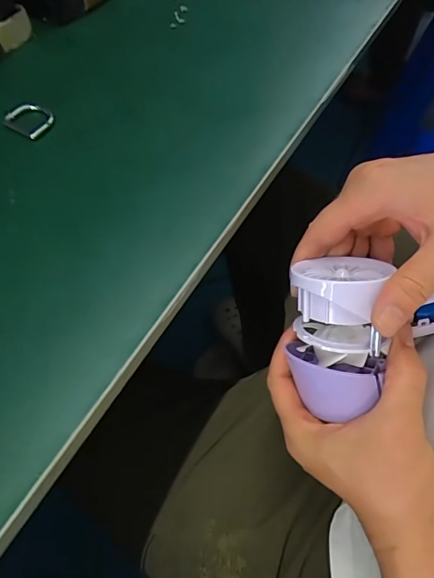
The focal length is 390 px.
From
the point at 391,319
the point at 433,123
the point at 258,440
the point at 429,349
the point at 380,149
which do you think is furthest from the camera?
the point at 433,123

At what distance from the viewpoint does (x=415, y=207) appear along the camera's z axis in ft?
0.71

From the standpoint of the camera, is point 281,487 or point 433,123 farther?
point 433,123

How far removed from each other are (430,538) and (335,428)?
7.2 centimetres

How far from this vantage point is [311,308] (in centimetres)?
23.7

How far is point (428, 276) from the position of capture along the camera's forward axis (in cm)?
20.9

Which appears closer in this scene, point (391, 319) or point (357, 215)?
point (391, 319)

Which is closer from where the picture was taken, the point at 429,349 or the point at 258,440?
the point at 429,349

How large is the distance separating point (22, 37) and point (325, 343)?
1.179 feet

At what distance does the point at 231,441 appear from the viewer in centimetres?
35.3

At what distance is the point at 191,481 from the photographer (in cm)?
34.6

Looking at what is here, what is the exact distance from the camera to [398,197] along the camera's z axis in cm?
22.0

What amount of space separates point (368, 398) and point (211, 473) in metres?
0.17

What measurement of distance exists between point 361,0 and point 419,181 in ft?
1.42

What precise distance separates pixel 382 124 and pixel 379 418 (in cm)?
122.6

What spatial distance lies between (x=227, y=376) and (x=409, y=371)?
0.70 m

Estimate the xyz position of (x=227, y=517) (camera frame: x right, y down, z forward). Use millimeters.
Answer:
(8, 187, 320)

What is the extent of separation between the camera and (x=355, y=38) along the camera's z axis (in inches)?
22.20

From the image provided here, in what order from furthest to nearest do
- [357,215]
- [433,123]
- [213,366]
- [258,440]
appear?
[433,123] > [213,366] > [258,440] > [357,215]

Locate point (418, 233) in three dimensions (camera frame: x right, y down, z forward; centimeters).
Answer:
(11.6, -3.2, 22.7)

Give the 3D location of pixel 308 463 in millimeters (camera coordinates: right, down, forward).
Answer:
(58, 111, 250)

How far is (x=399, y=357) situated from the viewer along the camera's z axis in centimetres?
23.8

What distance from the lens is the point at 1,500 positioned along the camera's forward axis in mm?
558
